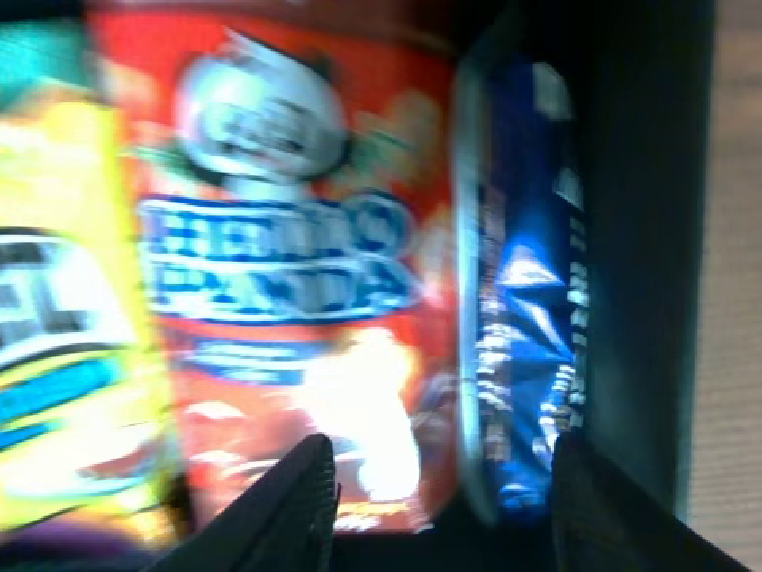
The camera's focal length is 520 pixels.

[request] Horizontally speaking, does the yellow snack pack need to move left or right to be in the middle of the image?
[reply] right
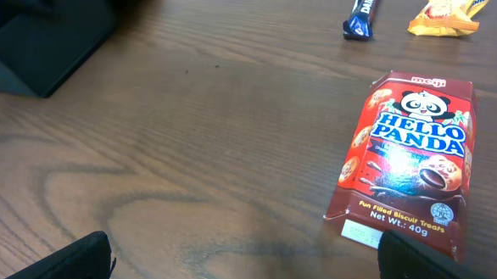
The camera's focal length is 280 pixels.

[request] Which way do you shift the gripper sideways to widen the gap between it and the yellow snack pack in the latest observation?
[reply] left
